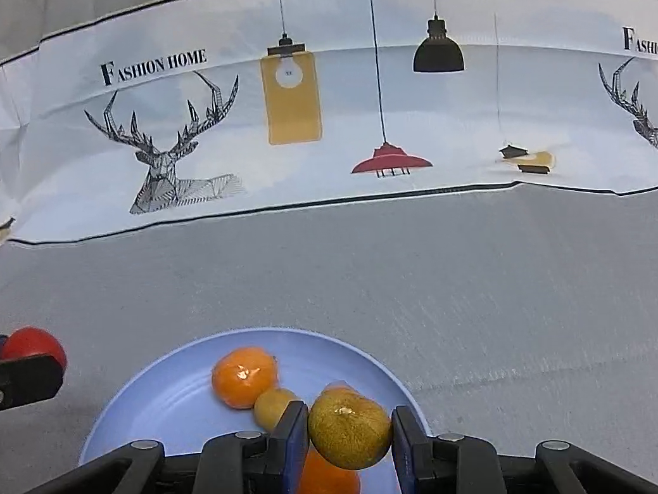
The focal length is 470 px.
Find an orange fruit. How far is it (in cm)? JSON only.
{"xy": [244, 372], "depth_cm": 26.8}
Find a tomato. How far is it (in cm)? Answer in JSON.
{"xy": [30, 340], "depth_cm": 16.6}
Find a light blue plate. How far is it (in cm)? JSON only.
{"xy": [170, 404], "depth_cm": 27.8}
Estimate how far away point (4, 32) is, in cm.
39.5
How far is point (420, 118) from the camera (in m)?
0.504
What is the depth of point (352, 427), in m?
0.131
